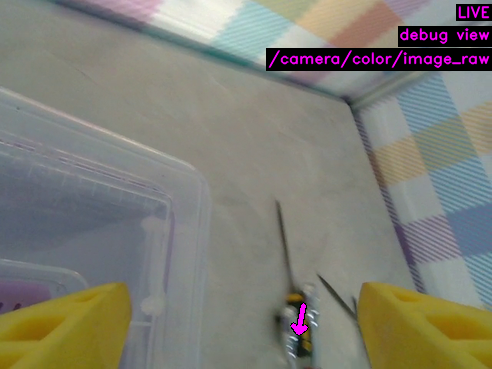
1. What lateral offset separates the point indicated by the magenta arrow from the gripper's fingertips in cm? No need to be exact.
6 cm right
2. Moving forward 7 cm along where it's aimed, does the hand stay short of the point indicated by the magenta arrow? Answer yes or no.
Yes
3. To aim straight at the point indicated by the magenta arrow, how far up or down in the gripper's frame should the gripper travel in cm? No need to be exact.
20 cm down
